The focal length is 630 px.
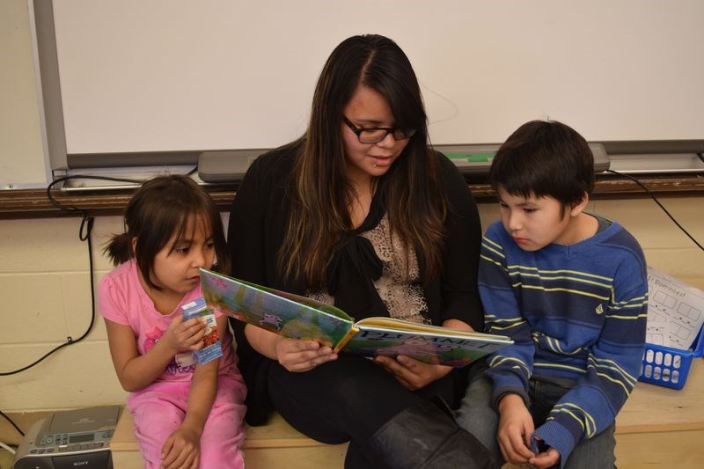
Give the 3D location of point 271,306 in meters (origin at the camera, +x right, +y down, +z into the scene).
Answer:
(-0.13, 0.12, 1.02)

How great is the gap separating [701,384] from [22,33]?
1.90 m

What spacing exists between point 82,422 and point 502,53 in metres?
1.48

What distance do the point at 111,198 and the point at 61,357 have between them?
0.55m

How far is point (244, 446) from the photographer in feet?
4.50

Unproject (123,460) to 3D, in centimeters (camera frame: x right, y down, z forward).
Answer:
(-49, 49, 136)

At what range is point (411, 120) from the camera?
3.96ft

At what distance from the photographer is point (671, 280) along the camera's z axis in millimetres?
1707

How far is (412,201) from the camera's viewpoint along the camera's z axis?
1349 millimetres

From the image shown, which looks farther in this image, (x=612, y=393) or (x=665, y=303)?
(x=665, y=303)

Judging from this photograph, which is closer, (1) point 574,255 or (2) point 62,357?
(1) point 574,255

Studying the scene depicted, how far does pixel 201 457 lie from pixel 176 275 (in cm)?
36

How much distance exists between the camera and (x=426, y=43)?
5.36 feet

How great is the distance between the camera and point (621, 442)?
1457mm

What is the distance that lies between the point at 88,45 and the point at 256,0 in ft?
1.39

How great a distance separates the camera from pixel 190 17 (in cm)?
154

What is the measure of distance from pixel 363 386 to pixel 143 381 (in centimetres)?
47

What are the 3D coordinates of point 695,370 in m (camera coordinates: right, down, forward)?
(0.91, 0.36, 1.66)

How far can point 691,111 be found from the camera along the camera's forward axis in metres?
1.77

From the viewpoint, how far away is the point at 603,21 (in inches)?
66.1

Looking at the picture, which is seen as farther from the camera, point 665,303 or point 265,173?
point 665,303
